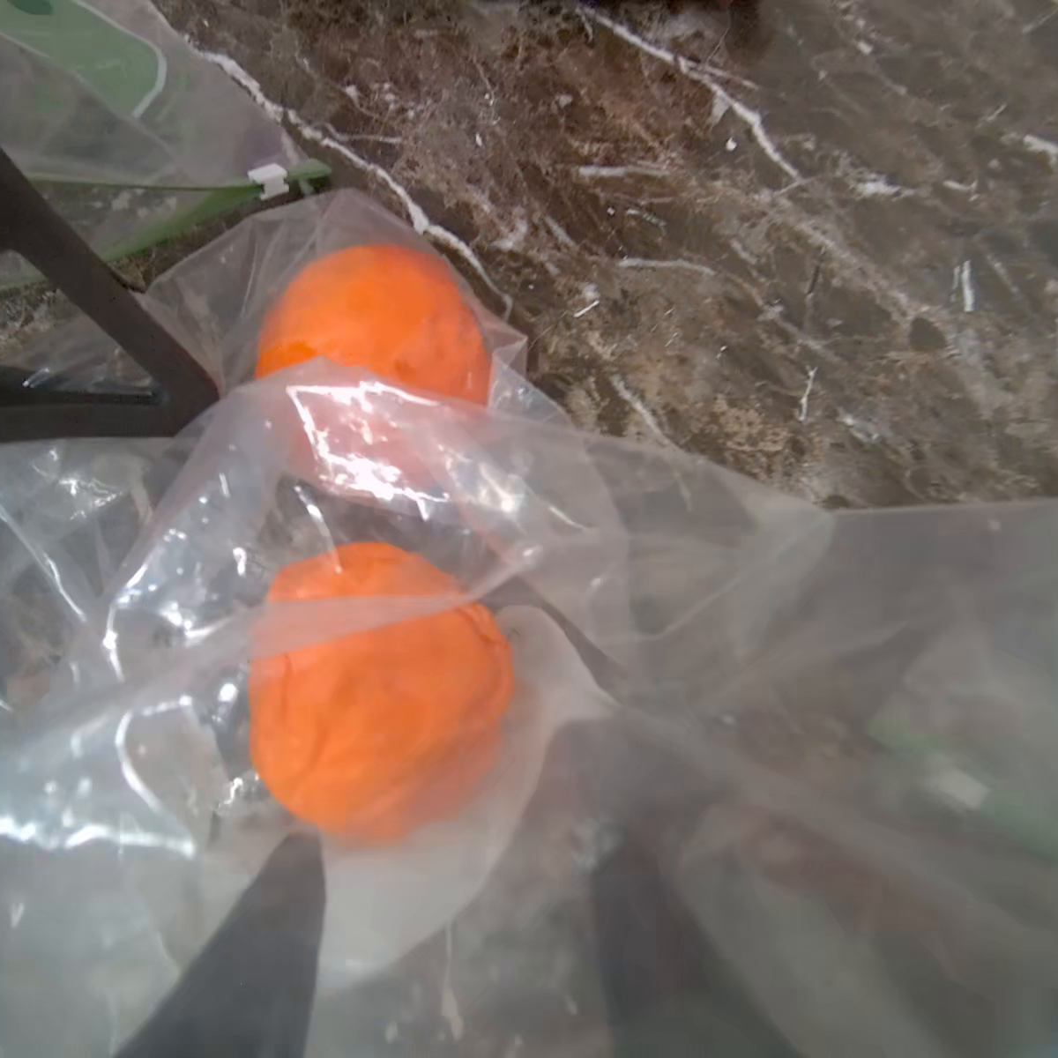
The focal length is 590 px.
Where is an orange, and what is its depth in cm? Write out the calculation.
Position in the image: (373, 310)
Edge pixels: (274, 305), (479, 329)
Span in pixels = √((479 - 274)² + (329 - 305)²) = 206 px
Real span ≈ 6.2 cm
Distance from the camera = focal length · real span / span in pixels = 590 · 6.2 / 206 = 17.8 cm
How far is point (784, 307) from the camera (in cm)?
25.2
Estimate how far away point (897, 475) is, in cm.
22.5
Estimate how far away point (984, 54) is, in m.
0.309
